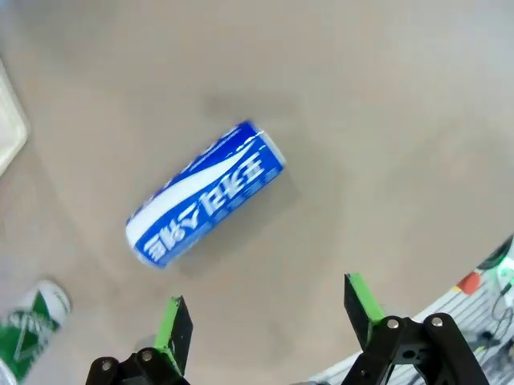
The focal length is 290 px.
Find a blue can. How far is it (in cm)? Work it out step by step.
Pixel: (242, 162)
Edge pixels: (181, 170), (222, 219)
Size in the image = √((222 − 181)² + (219 − 170)²) = 64 px
True size ≈ 4.8 cm
Distance = focal length × true size ÷ size in the image = 290 × 4.8 ÷ 64 = 21.8 cm
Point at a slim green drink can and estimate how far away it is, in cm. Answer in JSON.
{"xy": [40, 301], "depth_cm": 23.8}
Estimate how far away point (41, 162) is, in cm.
23.5
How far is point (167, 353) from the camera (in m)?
0.097
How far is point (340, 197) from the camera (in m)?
0.273
